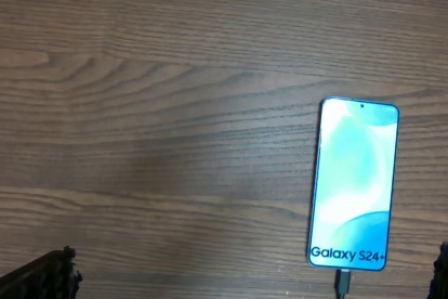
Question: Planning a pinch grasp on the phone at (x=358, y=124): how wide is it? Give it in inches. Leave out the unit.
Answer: 2.9

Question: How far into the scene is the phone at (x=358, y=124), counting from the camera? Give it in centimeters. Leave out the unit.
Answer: 32.9

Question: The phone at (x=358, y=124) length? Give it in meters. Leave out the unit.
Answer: 0.156

